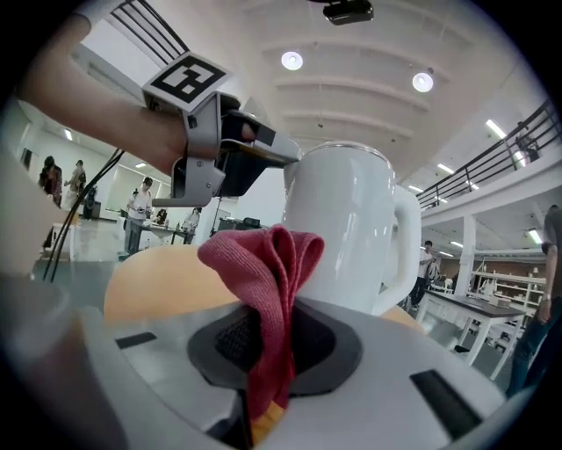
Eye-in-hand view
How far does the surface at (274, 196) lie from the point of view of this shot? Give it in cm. approx. 336.0 cm
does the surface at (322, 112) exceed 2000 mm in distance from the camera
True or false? true
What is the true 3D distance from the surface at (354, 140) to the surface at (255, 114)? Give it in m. approx. 4.482 m
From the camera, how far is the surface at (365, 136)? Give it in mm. approx. 4535 mm
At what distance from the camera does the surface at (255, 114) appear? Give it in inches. approx. 159.1 in
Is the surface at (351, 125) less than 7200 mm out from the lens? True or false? true
